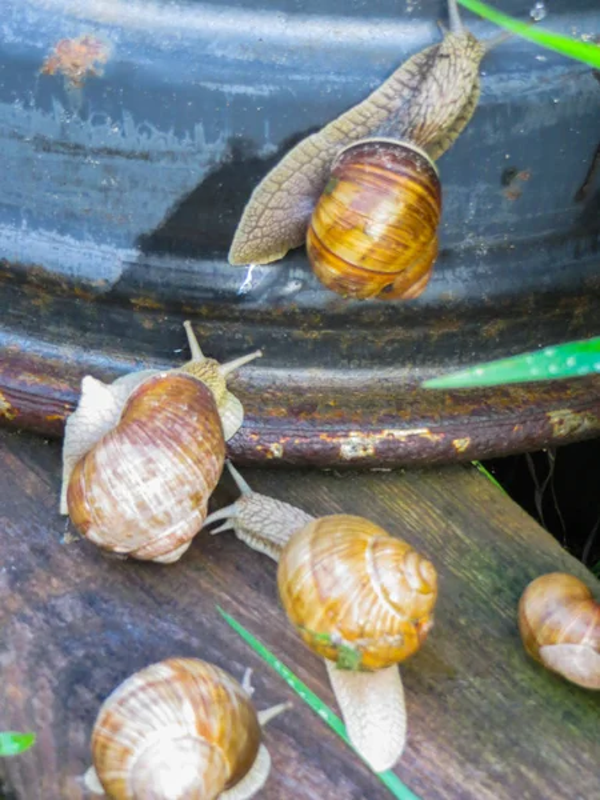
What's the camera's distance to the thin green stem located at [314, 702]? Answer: 31.8 cm
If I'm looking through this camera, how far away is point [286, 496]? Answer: 39.9 cm
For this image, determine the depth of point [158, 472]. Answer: 35.4 cm
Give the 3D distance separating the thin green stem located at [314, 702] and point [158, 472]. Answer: 6.9 cm
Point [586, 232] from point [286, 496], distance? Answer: 10.6 cm
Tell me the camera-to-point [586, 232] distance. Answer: 39.7 cm
